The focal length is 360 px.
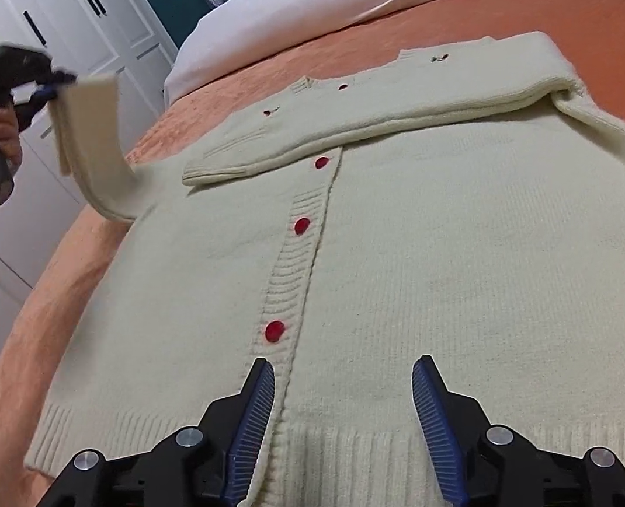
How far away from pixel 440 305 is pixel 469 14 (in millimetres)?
641

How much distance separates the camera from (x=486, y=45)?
327 mm

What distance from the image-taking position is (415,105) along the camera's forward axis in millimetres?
280

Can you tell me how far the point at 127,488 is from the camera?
0.199 feet

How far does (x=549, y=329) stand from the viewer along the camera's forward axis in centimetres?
12.3

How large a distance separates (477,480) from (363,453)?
0.240 feet

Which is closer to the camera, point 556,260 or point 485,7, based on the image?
point 556,260

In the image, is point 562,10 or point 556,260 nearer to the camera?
point 556,260

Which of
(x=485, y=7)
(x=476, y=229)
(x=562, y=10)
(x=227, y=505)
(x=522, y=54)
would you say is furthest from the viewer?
(x=485, y=7)

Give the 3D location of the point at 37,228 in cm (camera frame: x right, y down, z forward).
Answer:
(-99.7, -10.8, 103.1)

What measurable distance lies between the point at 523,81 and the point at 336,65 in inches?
14.75

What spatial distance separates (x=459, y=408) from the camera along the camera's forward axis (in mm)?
84

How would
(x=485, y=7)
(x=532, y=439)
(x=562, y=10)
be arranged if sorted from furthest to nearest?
(x=485, y=7), (x=562, y=10), (x=532, y=439)

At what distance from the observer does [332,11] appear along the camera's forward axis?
0.75 meters

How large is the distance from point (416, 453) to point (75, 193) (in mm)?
1501

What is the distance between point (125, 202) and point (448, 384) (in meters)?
0.43

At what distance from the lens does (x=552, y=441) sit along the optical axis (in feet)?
0.31

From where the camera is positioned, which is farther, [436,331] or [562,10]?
[562,10]

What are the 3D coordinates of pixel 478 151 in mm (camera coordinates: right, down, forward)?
(107, -68, 214)

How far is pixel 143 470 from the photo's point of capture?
6.5 cm

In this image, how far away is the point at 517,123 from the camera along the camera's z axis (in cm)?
21.8

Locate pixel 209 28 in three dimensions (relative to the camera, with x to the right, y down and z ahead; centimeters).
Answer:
(-32.6, -68.9, 92.5)

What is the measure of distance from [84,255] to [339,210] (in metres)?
0.42
